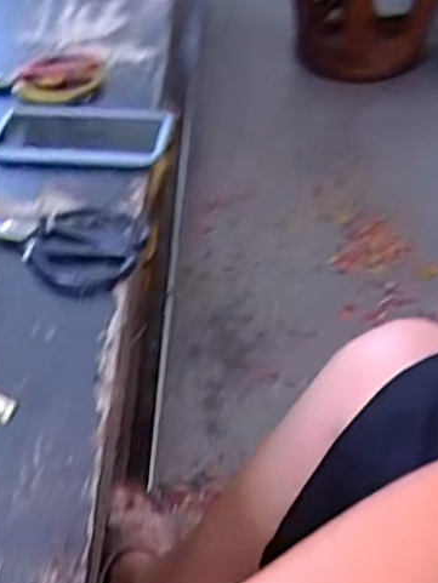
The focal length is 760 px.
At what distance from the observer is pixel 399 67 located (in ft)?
6.033

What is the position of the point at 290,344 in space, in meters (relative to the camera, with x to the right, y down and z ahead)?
(0.121, 0.092, 1.313)

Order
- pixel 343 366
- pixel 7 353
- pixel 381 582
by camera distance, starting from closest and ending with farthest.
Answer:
pixel 381 582
pixel 7 353
pixel 343 366

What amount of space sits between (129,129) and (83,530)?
45.5 cm

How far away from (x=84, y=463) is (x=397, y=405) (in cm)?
23.4

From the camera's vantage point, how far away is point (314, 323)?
1334 millimetres

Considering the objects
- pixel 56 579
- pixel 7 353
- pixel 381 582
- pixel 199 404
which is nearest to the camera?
pixel 381 582

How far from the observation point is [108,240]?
0.645 metres

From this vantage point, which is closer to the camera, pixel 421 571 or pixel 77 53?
pixel 421 571

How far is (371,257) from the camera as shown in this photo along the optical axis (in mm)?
1455

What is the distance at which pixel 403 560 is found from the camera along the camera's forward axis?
369mm

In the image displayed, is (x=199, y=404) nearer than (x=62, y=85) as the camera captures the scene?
No

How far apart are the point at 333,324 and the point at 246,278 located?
18.8 cm

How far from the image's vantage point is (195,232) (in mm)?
1477

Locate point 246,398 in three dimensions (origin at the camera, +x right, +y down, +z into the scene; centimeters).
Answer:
(4.6, 17.4, 123.9)

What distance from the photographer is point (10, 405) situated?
517mm

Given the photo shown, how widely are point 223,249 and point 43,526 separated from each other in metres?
1.032

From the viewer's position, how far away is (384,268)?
4.612 ft

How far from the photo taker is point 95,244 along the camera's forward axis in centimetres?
63.9

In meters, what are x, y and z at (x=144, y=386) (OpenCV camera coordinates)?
(-0.100, 0.128, 1.023)

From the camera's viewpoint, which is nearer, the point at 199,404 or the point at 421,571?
the point at 421,571

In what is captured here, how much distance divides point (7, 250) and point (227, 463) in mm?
605

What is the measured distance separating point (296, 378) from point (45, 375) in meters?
0.781
